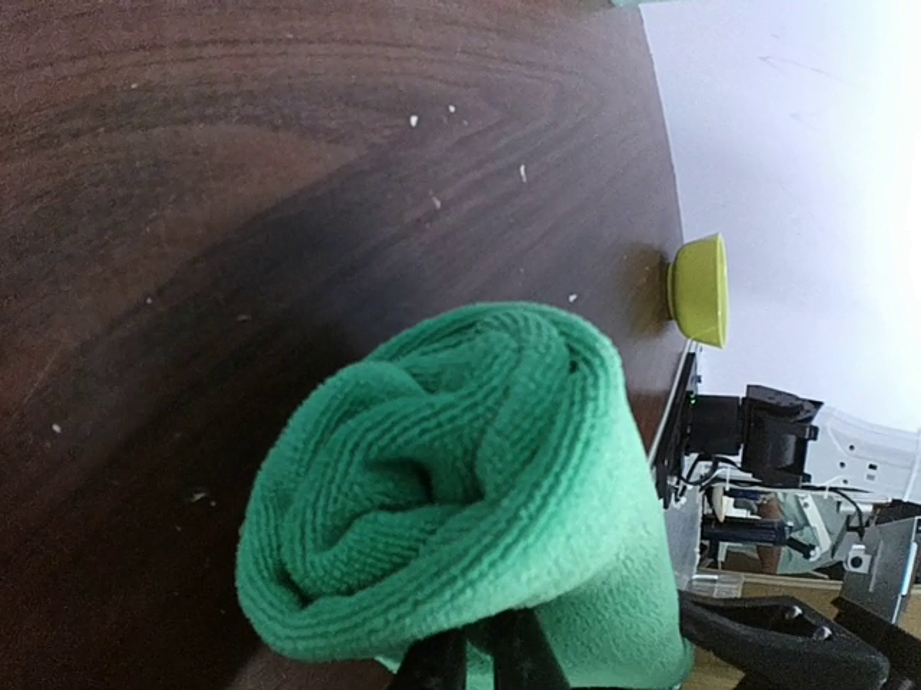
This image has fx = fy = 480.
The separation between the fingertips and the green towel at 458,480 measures 1.5 in.
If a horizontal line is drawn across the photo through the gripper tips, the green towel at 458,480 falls above it.
